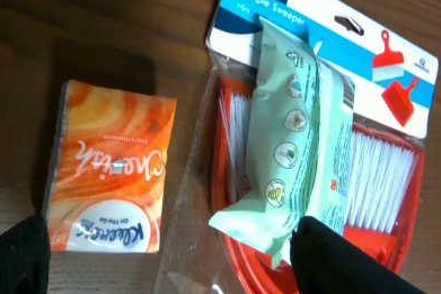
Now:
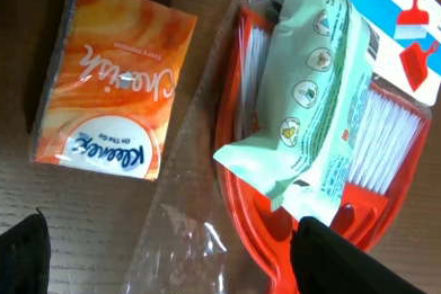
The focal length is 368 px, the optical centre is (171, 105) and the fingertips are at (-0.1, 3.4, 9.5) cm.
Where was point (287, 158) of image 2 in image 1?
[277, 218]
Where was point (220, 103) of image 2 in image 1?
[211, 168]
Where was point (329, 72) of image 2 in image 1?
[306, 130]
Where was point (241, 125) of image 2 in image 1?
[234, 187]
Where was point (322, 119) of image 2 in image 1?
[307, 175]
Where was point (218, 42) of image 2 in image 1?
[202, 112]
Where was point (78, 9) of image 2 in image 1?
[69, 110]
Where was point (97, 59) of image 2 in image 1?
[90, 151]
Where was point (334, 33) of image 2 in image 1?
[307, 92]
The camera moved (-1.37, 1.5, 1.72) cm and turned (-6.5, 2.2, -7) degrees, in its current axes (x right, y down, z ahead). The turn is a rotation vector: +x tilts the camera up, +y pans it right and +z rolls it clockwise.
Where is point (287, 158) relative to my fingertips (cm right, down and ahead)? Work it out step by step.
Match in image 1: (277, 218)
Lens distortion: small
Without the rotation = (277, 218) rotated by (6.5, -2.2, 7) degrees = (248, 184)
Disparity in x = 248 - 287 = -39 px
Pixels from centre = 248 - 171 = 77 px
Depth = (focal length * move right - pixels from centre * move ahead) / disparity = (368 * (-1.37) - 77 * 1.72) / (-39) = (-504.16 - 132.44) / (-39) = -636.6 / (-39) = 16.3 cm
Right of the camera = (x - centre x) * depth / focal length = (287 - 171) * 16.3 / 368 = 5.1 cm
Down from the camera = (y - centre y) * depth / focal length = (158 - 105) * 16.3 / 368 = 2.3 cm
Offset = (right, down, depth) - fingertips = (5.1, 2.3, 16.3) - (-0.1, 3.4, 9.5) = (5.2, -1.1, 6.8) cm
Between the fingers? no
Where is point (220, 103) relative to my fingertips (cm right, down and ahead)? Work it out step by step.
Match in image 1: (211, 168)
Lens distortion: small
Without the rotation = (211, 168) rotated by (6.5, -2.2, 7) degrees = (191, 129)
Disparity in x = 191 - 220 = -29 px
Pixels from centre = 191 - 171 = 20 px
Depth = (focal length * move right - pixels from centre * move ahead) / disparity = (368 * (-1.37) - 20 * 1.72) / (-29) = (-504.16 - 34.4) / (-29) = -538.56 / (-29) = 18.6 cm
Right of the camera = (x - centre x) * depth / focal length = (220 - 171) * 18.6 / 368 = 2.5 cm
Down from the camera = (y - centre y) * depth / focal length = (103 - 105) * 18.6 / 368 = -0.1 cm
Offset = (right, down, depth) - fingertips = (2.5, -0.1, 18.6) - (-0.1, 3.4, 9.5) = (2.6, -3.5, 9.1) cm
Between the fingers? no
